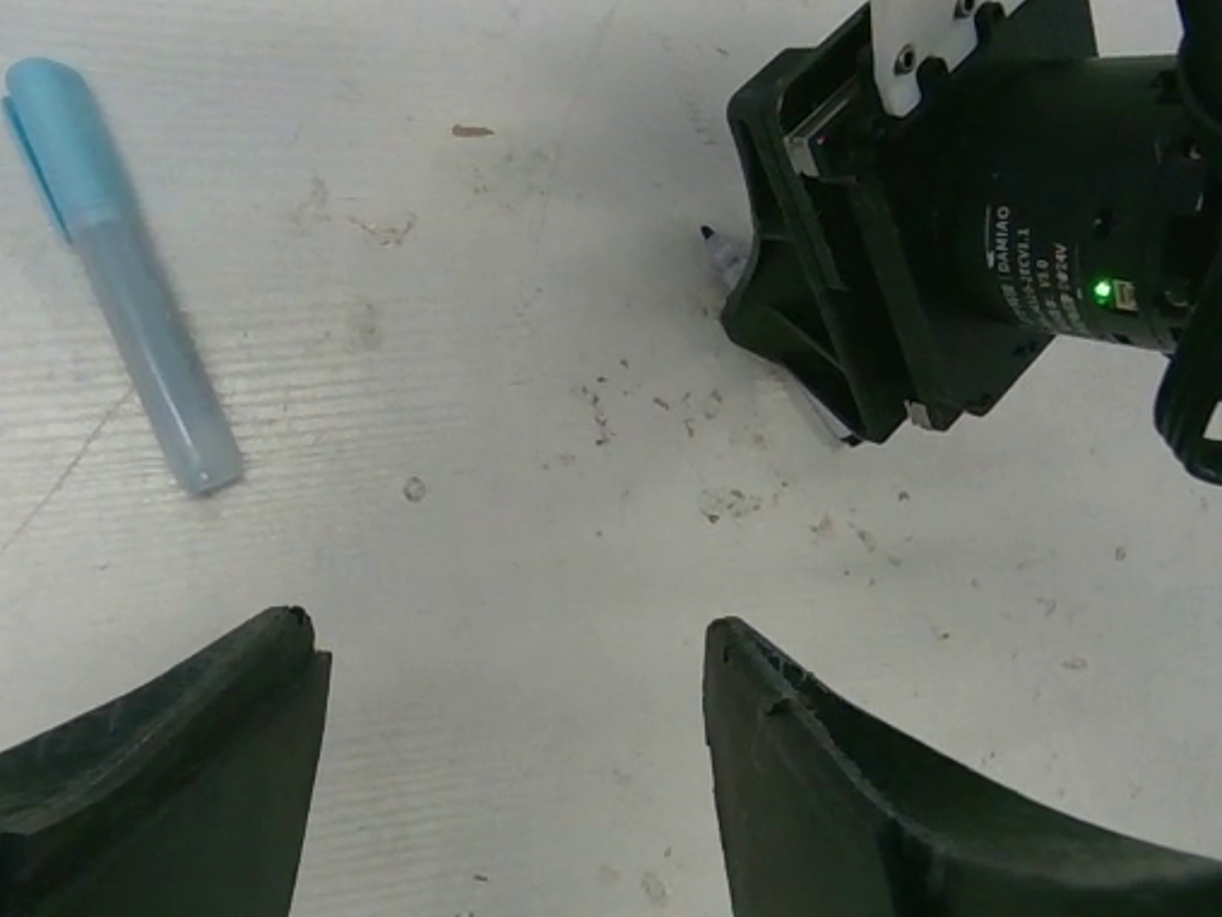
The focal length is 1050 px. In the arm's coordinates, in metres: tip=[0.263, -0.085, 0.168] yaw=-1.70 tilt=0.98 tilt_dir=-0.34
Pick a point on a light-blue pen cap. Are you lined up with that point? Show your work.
Light-blue pen cap: at (49, 102)
Where the gripper would land if lowered vertically: (369, 601)
Offset right in the picture ≈ -0.087 m
Offset up in the picture ≈ 0.128 m
Picture right, in the arm's axes = (cos(yaw), sin(yaw)) = (cos(-1.70), sin(-1.70)) = (-0.129, -0.992)
Picture up, in the arm's axes = (-sin(yaw), cos(yaw)) = (0.992, -0.129)
Move = offset right × picture right + offset up × picture up = -0.087 × (-0.129, -0.992) + 0.128 × (0.992, -0.129) = (0.138, 0.070) m
Target = tip + move = (0.263, -0.085) + (0.138, 0.070) = (0.401, -0.015) m
Length of the move = √(0.138² + 0.070²) = 0.155 m
Lined up (within 0.02 m)? 0.155 ≥ 0.02, so no
